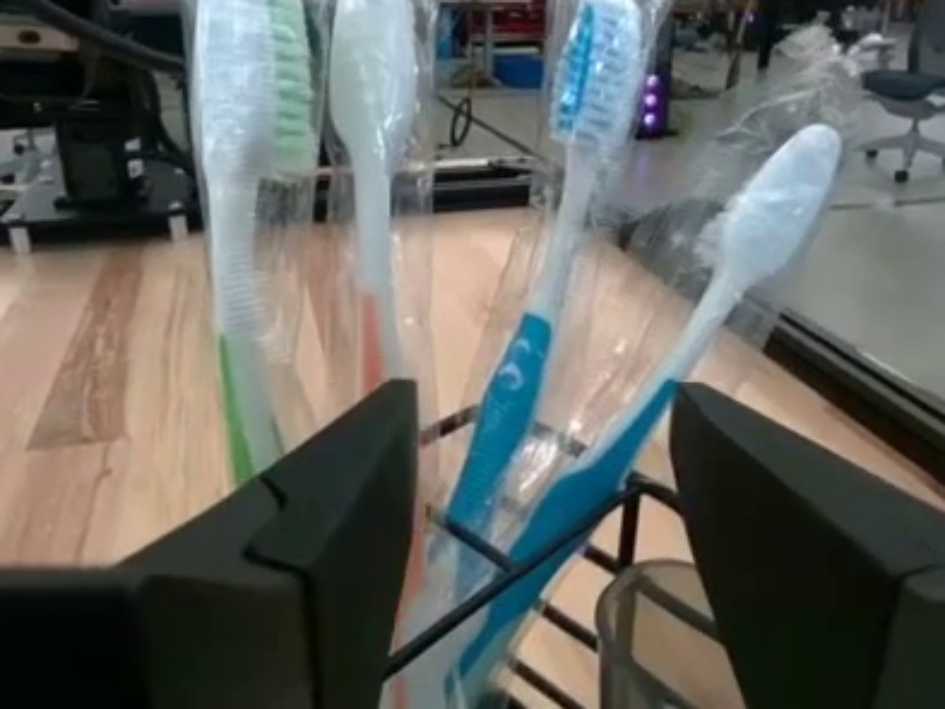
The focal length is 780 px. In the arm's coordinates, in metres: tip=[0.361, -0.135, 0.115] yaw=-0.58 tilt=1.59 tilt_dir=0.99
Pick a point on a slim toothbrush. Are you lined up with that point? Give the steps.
Slim toothbrush: at (756, 231)
Where the gripper would land if lowered vertically: below the picture
Gap right in the picture ≈ 0.038 m
Gap up in the picture ≈ 0.031 m
Picture right, in the arm's axes = (cos(yaw), sin(yaw)) = (cos(-0.58), sin(-0.58)) = (0.836, -0.548)
Picture up, in the arm's axes = (-sin(yaw), cos(yaw)) = (0.548, 0.836)
Move = gap right · picture right + gap up · picture up = 0.038 · (0.836, -0.548) + 0.031 · (0.548, 0.836) = (0.049, 0.005) m
Goal = tip + move = (0.361, -0.135) + (0.049, 0.005) = (0.410, -0.130) m
Distance to move = √(0.049² + 0.005²) = 0.049 m
Lined up (within 0.02 m)? 0.049 ≥ 0.02, so no
